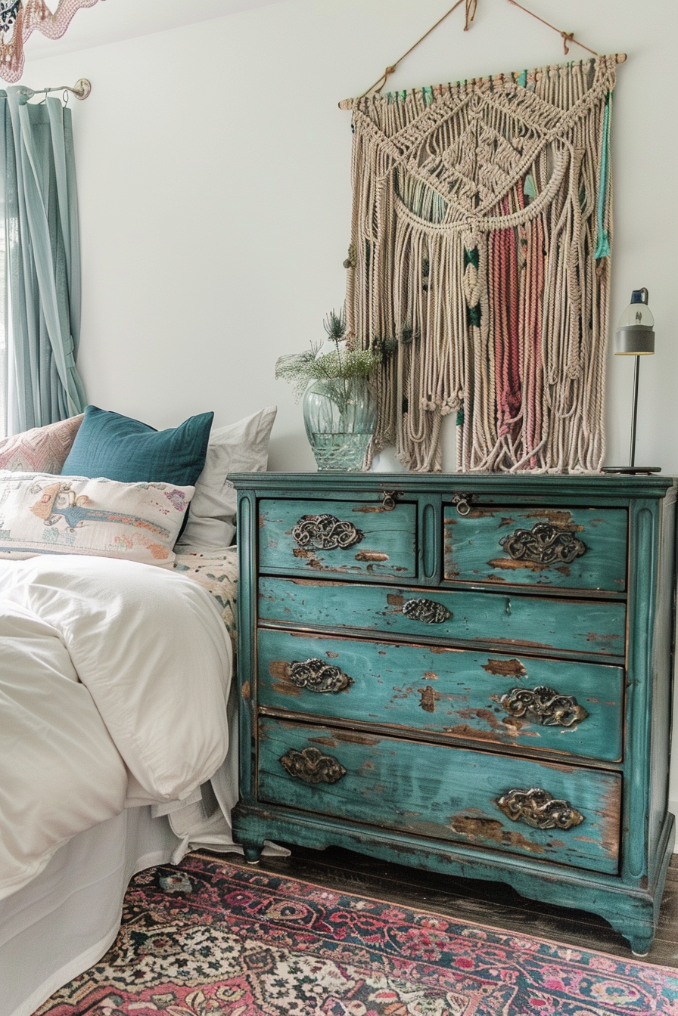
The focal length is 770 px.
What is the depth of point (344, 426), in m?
2.004
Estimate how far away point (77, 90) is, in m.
2.666
